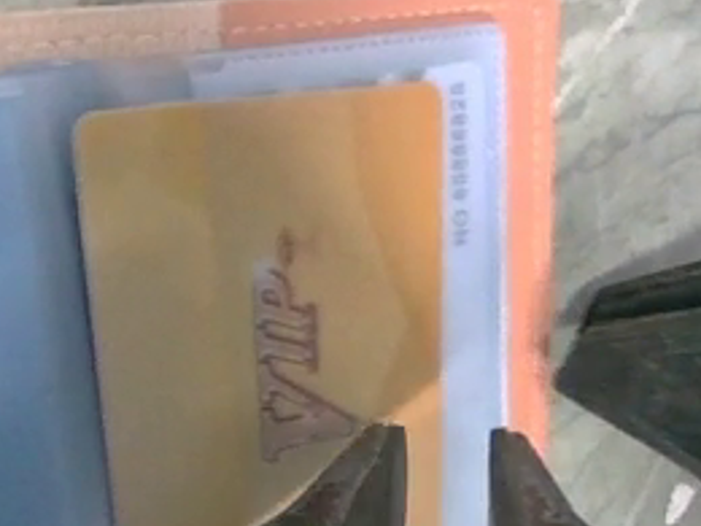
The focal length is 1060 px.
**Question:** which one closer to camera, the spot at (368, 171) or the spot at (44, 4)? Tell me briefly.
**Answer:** Should be the spot at (44, 4).

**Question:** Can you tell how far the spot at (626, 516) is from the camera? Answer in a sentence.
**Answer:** Its depth is about 22.3cm.

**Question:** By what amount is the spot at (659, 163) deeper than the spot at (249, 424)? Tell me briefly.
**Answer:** Close to 5.5cm.

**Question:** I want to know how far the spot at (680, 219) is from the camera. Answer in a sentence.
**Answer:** The camera is 20.9cm from the spot at (680, 219).

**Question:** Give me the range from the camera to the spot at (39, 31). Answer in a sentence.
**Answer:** That's 12.9cm.

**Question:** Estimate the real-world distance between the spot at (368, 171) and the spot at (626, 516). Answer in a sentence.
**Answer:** I'd say 11.5cm.

